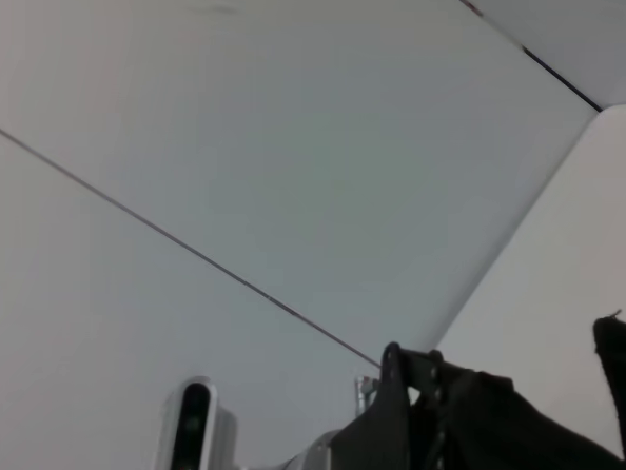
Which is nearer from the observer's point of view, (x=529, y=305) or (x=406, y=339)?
(x=529, y=305)

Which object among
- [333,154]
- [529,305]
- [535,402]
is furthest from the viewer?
[333,154]

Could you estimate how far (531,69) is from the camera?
2.518 ft

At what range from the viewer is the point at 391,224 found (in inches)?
30.32

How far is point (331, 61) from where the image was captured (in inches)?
28.91

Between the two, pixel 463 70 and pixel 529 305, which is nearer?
pixel 529 305

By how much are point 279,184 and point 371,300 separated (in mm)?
182

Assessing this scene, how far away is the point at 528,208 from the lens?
78.7cm

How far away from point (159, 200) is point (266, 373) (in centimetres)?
24.1

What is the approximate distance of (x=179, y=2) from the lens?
69.6 cm

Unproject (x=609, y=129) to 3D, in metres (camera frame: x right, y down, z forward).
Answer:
(0.335, -0.120, 0.724)

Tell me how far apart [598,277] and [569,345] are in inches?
2.77

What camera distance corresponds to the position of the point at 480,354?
0.68 meters

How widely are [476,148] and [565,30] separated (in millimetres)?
165

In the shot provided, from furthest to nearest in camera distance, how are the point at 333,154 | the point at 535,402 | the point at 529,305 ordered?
the point at 333,154 → the point at 529,305 → the point at 535,402

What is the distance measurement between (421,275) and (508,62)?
27.6 cm

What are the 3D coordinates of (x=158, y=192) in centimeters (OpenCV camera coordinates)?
(-17.4, -4.8, 72.2)

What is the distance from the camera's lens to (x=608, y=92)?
2.394 feet

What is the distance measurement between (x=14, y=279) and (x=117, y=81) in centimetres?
24.3

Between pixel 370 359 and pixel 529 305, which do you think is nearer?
pixel 529 305

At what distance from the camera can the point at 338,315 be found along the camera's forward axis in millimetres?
777

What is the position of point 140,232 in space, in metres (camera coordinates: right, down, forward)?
(-0.194, -0.003, 0.724)

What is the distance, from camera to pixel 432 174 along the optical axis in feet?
2.52
